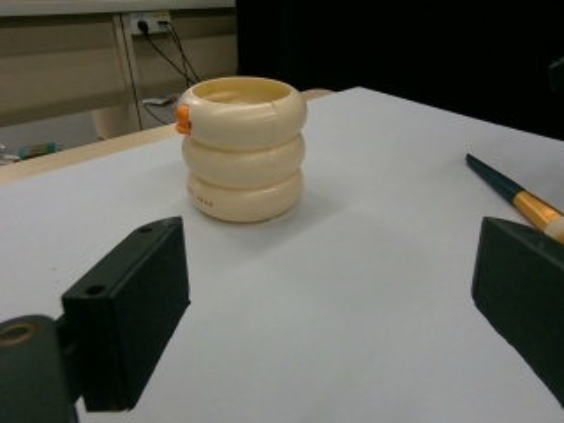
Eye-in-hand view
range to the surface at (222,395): 19.4 centimetres
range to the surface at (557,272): 7.2 centimetres
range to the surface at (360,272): 27.5 centimetres
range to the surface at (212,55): 180.5 centimetres
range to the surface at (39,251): 29.0 centimetres
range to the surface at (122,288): 7.0 centimetres
